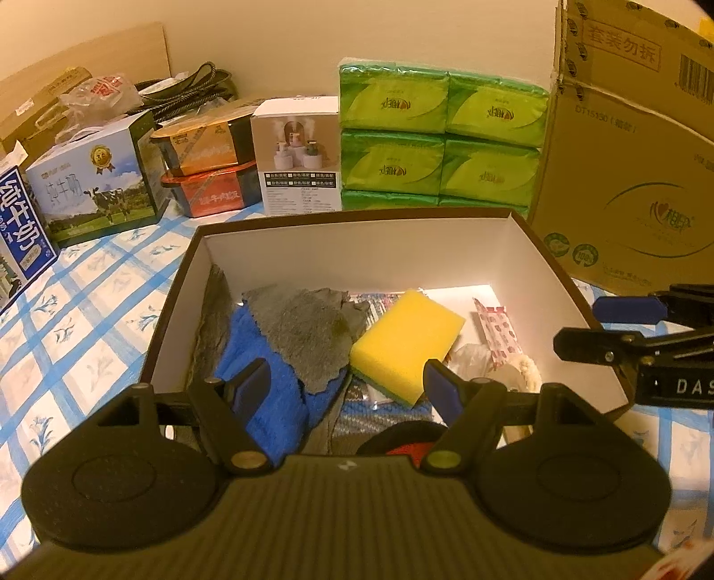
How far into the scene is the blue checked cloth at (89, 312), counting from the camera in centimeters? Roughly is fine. 39 cm
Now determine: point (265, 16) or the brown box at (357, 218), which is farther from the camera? point (265, 16)
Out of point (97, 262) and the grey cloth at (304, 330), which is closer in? the grey cloth at (304, 330)
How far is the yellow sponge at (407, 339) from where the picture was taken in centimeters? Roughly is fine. 29 cm
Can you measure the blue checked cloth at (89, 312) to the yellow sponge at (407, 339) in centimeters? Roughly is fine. 45 cm
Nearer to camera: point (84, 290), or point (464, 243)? point (464, 243)
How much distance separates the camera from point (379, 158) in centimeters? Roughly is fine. 40 cm
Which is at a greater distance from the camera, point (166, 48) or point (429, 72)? point (166, 48)
